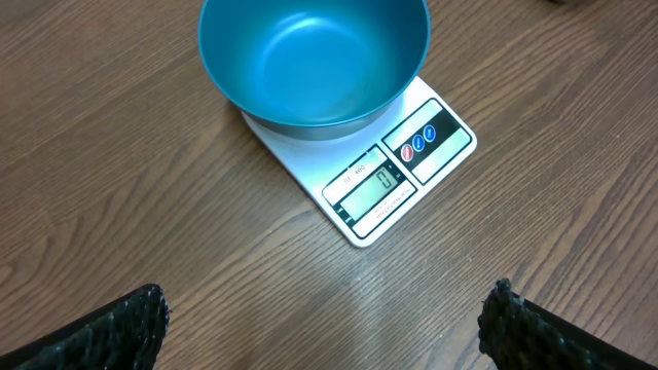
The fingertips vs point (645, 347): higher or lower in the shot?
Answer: higher
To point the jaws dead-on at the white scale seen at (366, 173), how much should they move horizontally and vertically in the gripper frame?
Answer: right by 0.031 m / down by 0.046 m
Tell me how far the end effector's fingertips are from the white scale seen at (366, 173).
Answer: 0.203 m
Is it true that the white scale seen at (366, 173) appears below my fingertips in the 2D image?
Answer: no
